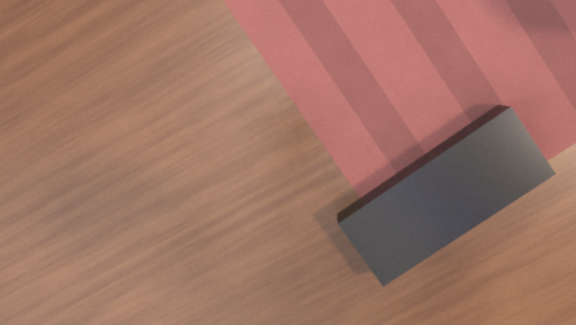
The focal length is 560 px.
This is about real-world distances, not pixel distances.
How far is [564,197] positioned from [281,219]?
16.8 cm

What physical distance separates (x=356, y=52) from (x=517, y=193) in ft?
0.390

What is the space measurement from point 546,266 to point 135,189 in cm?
25.3

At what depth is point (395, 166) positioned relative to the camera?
32.9 centimetres

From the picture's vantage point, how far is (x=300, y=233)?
0.340m

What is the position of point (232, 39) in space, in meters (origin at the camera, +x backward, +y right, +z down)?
(-0.326, -0.032, -0.071)

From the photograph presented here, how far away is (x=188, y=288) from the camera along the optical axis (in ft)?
1.148

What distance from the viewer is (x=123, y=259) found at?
0.350m

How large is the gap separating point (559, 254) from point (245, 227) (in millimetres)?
189

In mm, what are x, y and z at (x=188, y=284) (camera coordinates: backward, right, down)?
(-350, -62, 76)

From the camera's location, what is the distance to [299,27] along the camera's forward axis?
0.322 m

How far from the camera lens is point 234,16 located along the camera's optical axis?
0.323 meters

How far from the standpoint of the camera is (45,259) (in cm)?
35.4

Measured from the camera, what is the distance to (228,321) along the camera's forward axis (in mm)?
351
